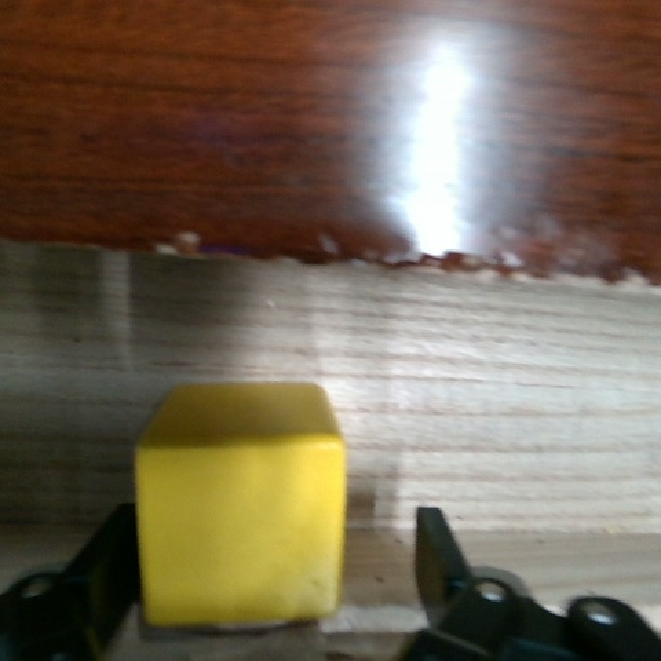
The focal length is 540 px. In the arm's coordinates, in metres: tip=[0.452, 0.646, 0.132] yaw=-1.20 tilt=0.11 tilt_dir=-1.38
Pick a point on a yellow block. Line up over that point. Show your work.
Yellow block: pixel (238, 460)
Going straight down, the gripper lands at: (285, 526)
Offset right in the image ~ -0.012 m
Offset up in the image ~ 0.036 m
Image right, in the arm's axes = (cos(yaw), sin(yaw)) = (cos(-1.20), sin(-1.20)) = (0.362, -0.932)
Image up, in the arm's axes = (-sin(yaw), cos(yaw)) = (0.932, 0.362)
Move = offset right * image right + offset up * image up = -0.012 * (0.362, -0.932) + 0.036 * (0.932, 0.362) = (0.029, 0.024) m
New position = tip + move = (0.452, 0.646) + (0.029, 0.024) = (0.481, 0.670) m
Length of the move = sqrt(0.029**2 + 0.024**2) = 0.038 m
Already lined up (within 0.02 m)? 0.038 >= 0.02, so no
